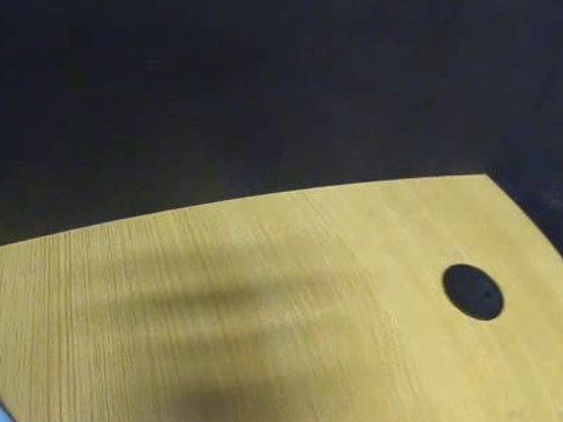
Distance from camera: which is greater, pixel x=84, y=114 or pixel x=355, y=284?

pixel x=355, y=284

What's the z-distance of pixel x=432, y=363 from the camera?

9.9 in

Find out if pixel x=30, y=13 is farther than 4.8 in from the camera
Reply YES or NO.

YES

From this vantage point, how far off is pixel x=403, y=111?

12.2 in

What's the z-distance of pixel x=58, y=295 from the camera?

10.5 in

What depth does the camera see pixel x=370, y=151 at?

13.3 in

